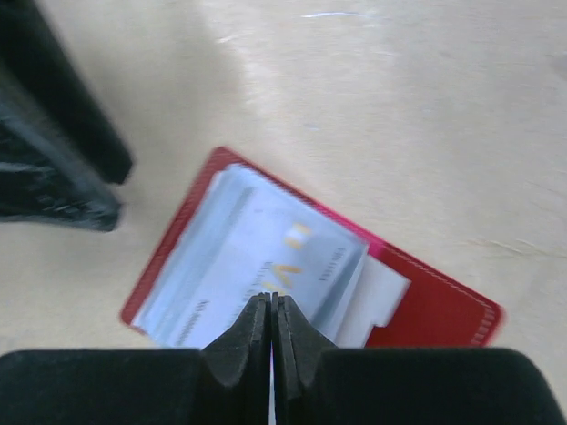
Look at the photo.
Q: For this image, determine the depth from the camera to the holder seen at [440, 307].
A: 203 millimeters
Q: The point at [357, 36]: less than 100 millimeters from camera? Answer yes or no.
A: no
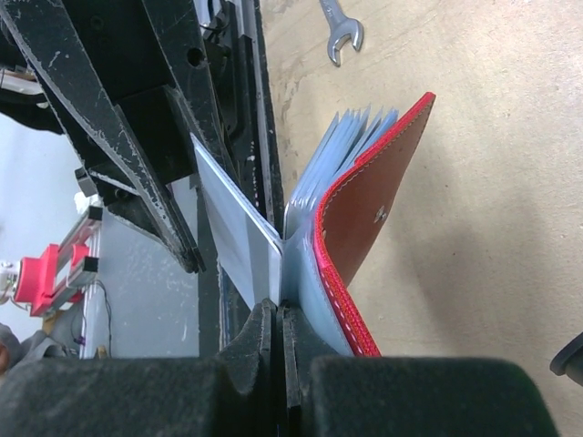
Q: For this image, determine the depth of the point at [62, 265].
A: 930 millimeters
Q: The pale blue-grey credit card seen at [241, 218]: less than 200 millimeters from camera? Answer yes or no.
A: yes
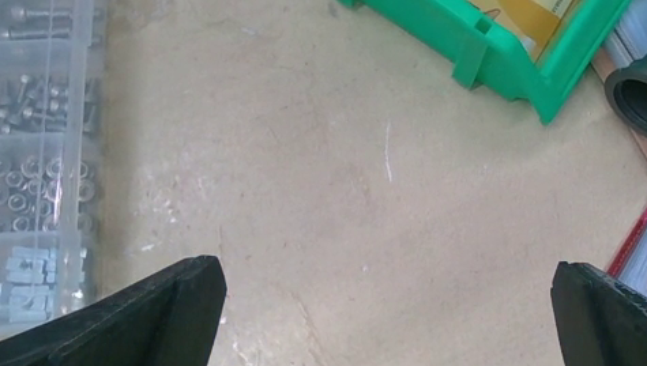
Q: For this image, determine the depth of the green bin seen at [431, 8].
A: 311 millimeters
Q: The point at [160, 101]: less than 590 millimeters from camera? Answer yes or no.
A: yes
